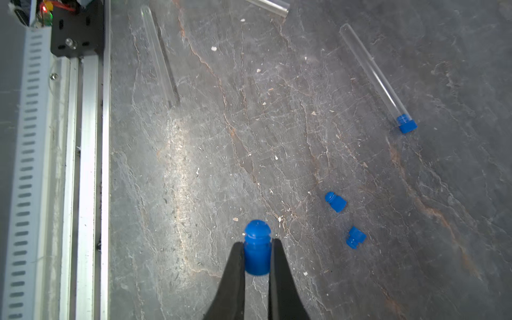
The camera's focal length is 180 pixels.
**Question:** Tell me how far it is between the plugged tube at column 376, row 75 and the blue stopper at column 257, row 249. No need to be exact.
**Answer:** 28 cm

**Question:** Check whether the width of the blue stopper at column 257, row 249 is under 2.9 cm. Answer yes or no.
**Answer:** yes

